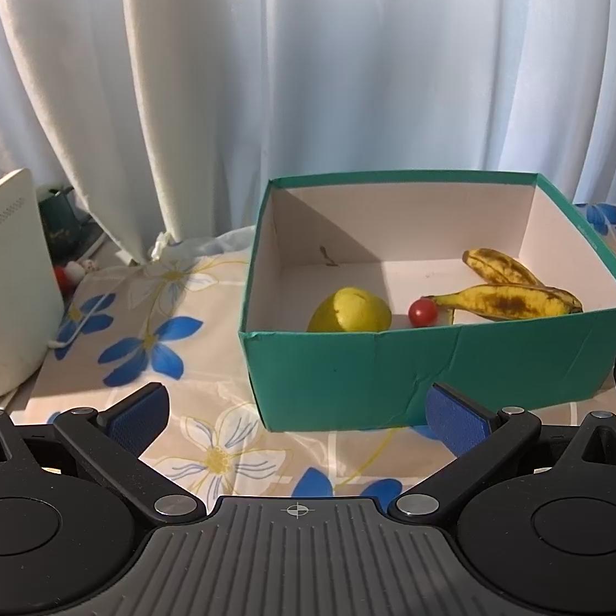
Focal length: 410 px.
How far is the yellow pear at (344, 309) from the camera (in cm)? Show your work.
Real span: about 6.0 cm
Opposite edges: (315, 310), (389, 309)
Span in pixels = sqrt((389 - 315)^2 + (310 - 309)^2) = 74 px
Distance = focal length * real span / span in pixels = 410 * 6.0 / 74 = 33.2 cm
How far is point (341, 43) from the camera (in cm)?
41.0
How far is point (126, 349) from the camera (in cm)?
37.7
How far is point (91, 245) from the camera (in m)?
0.544
